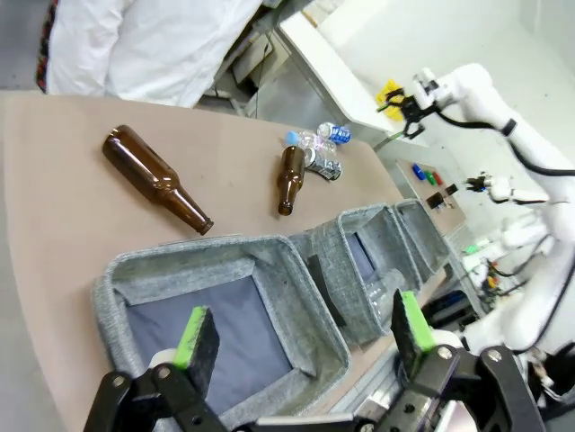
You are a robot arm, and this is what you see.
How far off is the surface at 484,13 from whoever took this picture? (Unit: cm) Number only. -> 205.6
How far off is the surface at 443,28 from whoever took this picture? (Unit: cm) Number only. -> 209.3
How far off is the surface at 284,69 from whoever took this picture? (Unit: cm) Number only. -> 223.1
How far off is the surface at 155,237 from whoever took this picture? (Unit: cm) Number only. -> 41.2
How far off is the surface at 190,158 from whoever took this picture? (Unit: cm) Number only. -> 53.4
